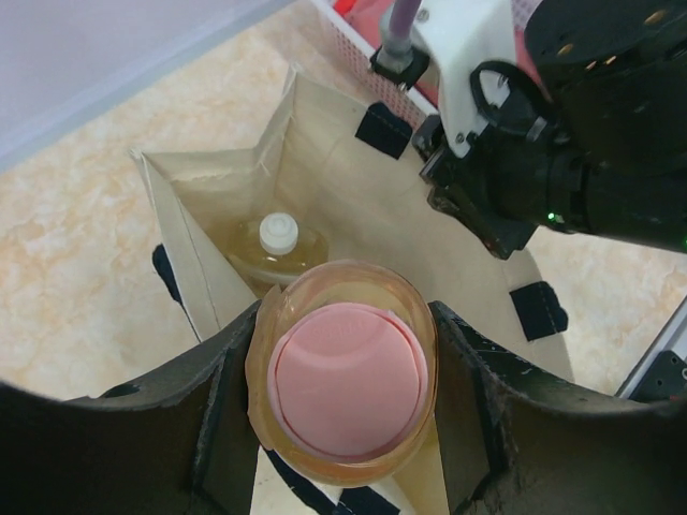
Estimate depth: the white cap at (277, 227). (Unit: centimeters) Answer: about 32.2cm
I'm wondering whether the white cap at (277, 227) is less wide than 6cm. Answer: yes
gripper aperture needed for the pink cap at (347, 372)? (Unit: centimeters) Answer: about 3.9cm
How far is the canvas bag at (308, 168) to the white cap at (277, 227)? (Unit: centimeters) Answer: about 7.5cm
Which one is more distant from the lens: the canvas bag at (308, 168) or the white plastic basket at (411, 106)? Answer: the white plastic basket
